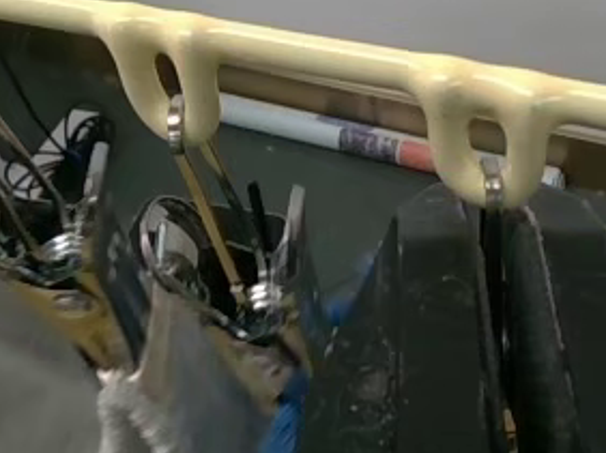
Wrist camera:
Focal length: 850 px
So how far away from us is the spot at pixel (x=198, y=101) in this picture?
~10.5 centimeters
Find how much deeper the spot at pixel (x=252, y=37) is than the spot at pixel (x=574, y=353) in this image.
~3.4 centimeters
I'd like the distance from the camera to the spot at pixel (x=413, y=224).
~8.3 centimeters
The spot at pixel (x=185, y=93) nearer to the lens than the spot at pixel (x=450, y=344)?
no
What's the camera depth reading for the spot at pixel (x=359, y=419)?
~6.5 centimeters
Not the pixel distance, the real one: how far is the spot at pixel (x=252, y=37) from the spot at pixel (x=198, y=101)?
~1.1 centimeters
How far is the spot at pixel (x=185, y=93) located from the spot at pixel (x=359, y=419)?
~5.3 centimeters
